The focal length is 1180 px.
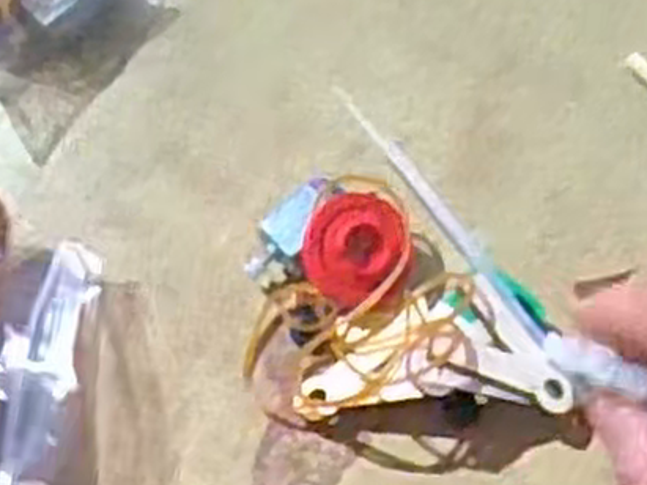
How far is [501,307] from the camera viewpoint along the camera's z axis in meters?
0.332

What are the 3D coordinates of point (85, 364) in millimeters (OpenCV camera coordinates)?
(-68, 35, 339)

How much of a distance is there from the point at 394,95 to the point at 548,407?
0.111m

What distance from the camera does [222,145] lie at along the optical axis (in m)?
0.369

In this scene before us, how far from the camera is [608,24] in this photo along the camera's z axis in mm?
385

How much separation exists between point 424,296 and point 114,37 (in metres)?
0.131

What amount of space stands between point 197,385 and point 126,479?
1.29 inches

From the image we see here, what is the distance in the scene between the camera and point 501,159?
1.197 feet

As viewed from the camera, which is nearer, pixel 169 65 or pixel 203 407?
pixel 203 407

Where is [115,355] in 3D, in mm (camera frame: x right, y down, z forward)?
(-60, 32, 341)

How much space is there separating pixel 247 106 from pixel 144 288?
6.8cm

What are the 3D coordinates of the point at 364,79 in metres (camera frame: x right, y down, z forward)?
(0.013, -0.052, 0.376)

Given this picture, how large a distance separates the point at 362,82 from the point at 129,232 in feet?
0.287

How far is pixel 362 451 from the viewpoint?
0.333 metres

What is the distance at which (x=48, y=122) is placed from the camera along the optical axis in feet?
1.224

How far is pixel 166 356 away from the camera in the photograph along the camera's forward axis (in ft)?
1.124

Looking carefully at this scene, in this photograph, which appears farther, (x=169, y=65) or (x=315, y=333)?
(x=169, y=65)

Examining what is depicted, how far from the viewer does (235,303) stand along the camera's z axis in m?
0.348

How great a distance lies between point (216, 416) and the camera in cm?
33.7

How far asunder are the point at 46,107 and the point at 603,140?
176mm
